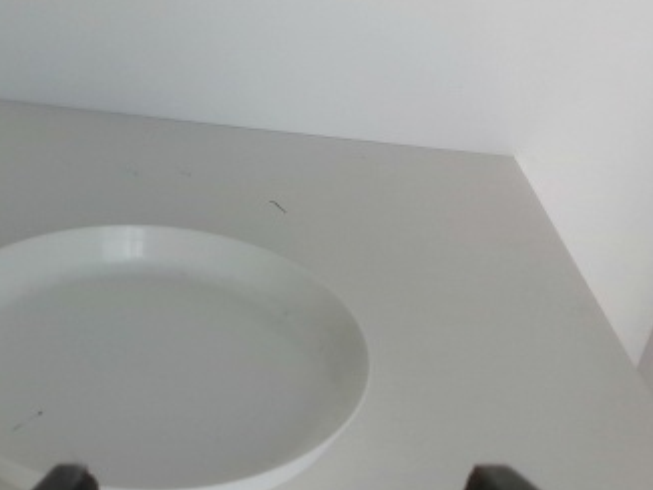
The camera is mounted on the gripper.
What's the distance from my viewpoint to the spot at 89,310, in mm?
Approximately 409 mm.
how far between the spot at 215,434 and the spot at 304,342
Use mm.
approx 76 mm
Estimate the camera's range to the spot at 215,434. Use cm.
Looks like 34.9 cm.
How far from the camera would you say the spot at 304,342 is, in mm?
Roughly 411 mm from the viewpoint.
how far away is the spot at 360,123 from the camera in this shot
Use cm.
Its depth is about 64.3 cm.
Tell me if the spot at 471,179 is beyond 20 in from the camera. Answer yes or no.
Yes
